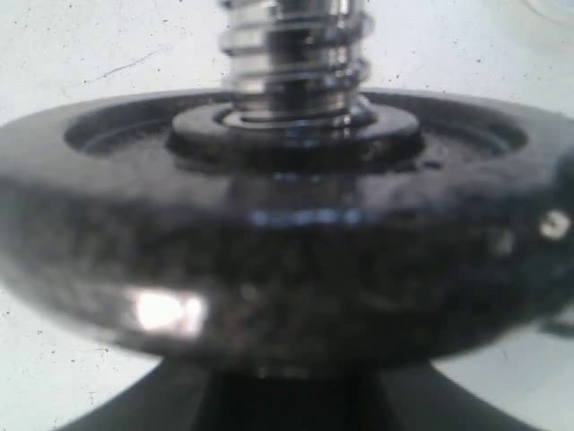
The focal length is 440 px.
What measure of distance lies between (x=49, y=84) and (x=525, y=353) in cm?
24.1

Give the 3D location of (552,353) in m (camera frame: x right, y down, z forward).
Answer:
(0.109, 0.064, 0.182)

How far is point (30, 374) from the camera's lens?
0.198 m

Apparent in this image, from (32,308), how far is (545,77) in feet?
0.825

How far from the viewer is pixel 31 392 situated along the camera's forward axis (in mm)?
197

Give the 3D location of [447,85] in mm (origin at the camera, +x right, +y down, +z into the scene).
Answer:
(72, -49, 199)

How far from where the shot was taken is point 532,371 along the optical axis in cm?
18.2

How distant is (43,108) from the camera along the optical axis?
0.208m

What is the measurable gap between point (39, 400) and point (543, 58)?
26.9cm

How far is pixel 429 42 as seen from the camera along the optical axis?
0.201 m

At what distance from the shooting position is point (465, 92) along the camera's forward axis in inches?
7.77

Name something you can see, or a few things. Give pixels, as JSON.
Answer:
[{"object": "thread", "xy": [297, 54]}, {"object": "mounted black disc", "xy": [288, 242]}]

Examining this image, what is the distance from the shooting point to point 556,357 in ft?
0.596

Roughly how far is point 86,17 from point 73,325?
0.144 m

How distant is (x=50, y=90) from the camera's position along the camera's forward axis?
210 mm
